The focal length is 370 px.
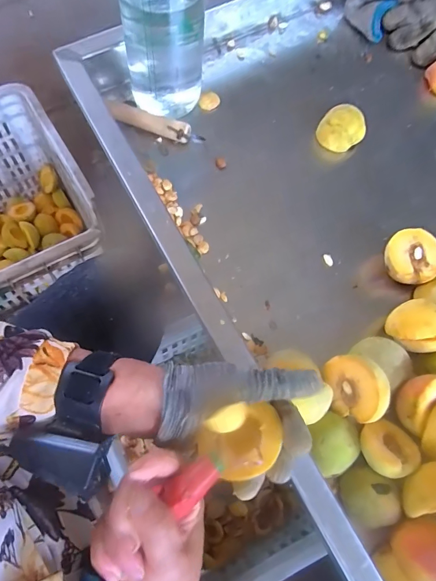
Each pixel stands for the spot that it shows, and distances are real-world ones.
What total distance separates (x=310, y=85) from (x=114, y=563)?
603 millimetres

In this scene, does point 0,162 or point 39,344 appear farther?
point 0,162

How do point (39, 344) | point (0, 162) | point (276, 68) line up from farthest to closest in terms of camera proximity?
1. point (0, 162)
2. point (276, 68)
3. point (39, 344)

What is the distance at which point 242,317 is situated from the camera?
420 millimetres

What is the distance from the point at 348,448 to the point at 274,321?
0.15 meters

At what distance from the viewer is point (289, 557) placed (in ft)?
1.40

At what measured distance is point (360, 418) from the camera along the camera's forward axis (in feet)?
1.13

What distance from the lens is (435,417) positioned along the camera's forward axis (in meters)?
0.35

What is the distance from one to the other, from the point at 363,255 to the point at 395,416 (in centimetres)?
19.8

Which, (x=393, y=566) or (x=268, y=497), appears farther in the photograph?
(x=268, y=497)

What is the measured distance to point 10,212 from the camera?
0.81 metres

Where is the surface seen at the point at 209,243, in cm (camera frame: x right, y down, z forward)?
(-1.3, -5.2, 45.2)

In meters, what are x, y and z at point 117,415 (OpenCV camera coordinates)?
(-0.076, 0.095, 0.260)

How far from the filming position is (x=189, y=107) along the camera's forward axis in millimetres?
536

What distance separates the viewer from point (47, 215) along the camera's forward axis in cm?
84.2

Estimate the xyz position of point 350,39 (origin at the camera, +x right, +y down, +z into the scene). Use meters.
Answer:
(0.184, -0.352, 0.610)

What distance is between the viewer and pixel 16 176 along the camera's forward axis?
830 mm

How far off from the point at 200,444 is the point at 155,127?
1.334ft

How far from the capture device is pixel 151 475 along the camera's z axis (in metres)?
0.22

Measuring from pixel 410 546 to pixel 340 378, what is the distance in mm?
158

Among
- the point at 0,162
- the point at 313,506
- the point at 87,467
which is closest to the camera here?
the point at 87,467

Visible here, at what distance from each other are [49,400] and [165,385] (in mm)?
86

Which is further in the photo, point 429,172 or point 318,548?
point 429,172
